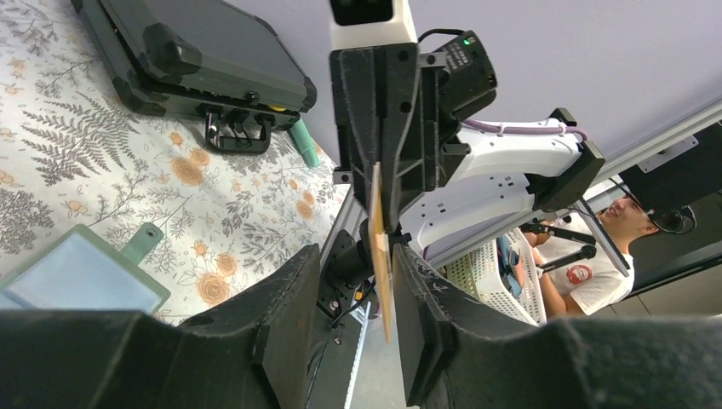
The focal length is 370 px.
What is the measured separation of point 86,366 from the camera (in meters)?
0.030

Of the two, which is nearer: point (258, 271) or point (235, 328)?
point (235, 328)

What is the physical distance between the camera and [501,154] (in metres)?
0.411

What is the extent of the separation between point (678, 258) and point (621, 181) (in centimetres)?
484.7

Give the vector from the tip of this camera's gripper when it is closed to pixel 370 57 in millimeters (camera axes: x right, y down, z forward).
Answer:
(7, -115, 84)

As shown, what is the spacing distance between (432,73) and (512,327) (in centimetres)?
22.1

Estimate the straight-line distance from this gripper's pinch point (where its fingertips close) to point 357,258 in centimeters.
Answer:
45.0

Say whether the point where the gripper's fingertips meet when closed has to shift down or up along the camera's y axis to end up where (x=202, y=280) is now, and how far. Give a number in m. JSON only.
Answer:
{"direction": "down", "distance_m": 0.065}

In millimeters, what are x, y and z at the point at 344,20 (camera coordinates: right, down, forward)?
(-13, -130, 253)

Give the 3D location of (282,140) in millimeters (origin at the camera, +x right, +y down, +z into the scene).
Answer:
(-162, -137, 734)

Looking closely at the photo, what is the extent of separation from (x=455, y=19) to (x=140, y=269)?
66.5 cm

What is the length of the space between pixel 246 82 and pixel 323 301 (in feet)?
1.135

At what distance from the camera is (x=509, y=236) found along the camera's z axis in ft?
3.675

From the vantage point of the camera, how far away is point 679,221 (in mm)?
906

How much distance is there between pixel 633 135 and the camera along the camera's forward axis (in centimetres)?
72.4

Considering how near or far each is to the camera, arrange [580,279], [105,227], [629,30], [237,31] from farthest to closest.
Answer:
[580,279], [629,30], [237,31], [105,227]

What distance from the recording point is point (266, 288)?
0.095 m

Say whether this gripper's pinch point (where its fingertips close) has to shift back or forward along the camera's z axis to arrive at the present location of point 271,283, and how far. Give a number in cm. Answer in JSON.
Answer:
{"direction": "back", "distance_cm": 5.0}

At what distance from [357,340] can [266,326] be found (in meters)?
0.541

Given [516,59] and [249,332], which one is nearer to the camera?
[249,332]

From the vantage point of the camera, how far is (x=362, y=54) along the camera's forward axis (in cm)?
23.4

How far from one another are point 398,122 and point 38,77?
1.408ft

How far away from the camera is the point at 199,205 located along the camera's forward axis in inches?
18.92

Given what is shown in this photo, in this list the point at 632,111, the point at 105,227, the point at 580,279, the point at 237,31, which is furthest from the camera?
the point at 580,279

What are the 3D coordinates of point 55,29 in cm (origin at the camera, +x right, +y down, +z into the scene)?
(-38.3, -22.3, 45.3)

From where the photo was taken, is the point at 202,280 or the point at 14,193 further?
the point at 202,280

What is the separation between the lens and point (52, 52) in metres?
0.432
